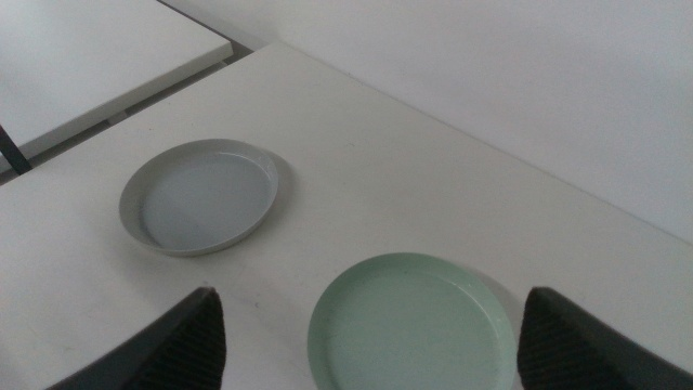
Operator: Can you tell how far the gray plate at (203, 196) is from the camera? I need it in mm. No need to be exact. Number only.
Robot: 610
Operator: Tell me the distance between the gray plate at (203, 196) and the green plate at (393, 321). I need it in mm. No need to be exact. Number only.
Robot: 284
